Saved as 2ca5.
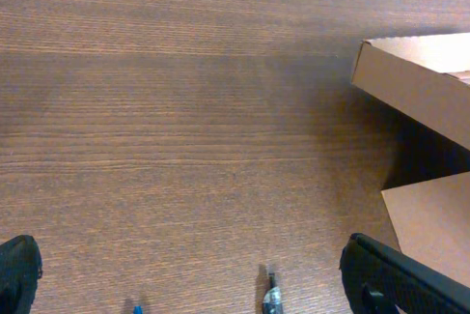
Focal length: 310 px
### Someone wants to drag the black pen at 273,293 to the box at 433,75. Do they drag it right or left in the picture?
right

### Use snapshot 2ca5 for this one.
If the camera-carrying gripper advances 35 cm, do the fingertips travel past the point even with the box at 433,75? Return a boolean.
True

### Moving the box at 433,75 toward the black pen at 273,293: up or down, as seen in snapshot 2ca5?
down

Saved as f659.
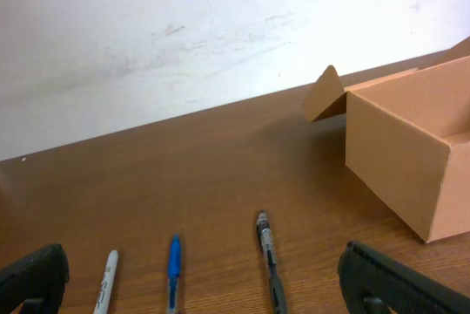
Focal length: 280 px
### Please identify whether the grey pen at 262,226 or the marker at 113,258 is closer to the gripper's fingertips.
grey pen

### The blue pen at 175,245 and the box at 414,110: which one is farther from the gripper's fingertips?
box

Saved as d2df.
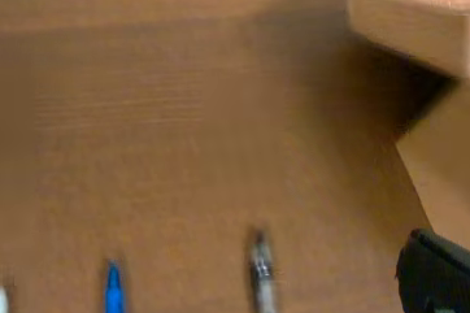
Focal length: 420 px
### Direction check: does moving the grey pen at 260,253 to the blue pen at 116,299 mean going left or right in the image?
left

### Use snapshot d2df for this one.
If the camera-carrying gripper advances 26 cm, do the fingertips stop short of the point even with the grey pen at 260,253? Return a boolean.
False

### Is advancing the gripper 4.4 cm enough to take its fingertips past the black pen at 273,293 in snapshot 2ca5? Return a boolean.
False

